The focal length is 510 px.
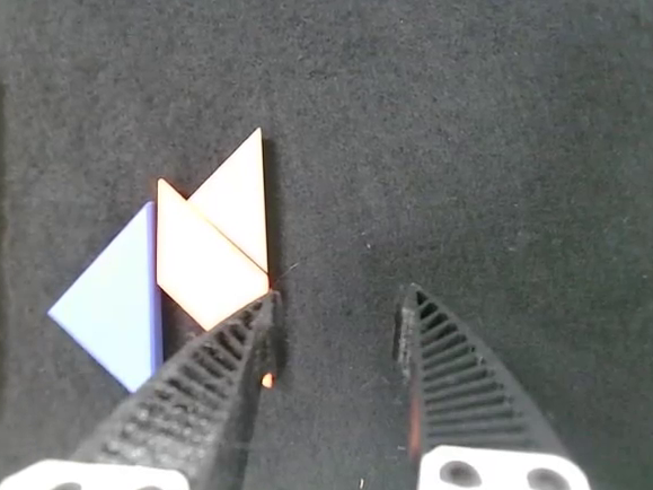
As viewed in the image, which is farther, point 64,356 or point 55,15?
point 55,15

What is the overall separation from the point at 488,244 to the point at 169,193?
0.107m

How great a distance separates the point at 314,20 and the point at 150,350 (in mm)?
128

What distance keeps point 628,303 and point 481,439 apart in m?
0.110

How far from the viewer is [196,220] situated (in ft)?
0.543

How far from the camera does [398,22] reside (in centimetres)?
18.6

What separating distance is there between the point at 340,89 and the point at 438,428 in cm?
12.8

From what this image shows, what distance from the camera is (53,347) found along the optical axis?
16.7cm

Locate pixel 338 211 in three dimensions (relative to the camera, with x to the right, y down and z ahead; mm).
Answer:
(4, -11, 174)

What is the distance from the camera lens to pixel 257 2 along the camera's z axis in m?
0.188

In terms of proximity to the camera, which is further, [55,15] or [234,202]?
[55,15]

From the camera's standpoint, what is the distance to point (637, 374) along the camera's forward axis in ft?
0.538

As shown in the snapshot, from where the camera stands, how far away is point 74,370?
16.5 cm

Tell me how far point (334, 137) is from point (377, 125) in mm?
16

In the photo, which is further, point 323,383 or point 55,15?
point 55,15

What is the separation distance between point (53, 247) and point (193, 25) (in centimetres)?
9.3

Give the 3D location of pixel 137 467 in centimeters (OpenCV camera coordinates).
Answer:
(-3.0, 3.5, 8.0)

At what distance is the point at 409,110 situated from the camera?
7.09 inches

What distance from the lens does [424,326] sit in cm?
11.7

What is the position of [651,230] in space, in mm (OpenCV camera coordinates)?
(107, -5, 172)

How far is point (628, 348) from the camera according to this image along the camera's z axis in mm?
165
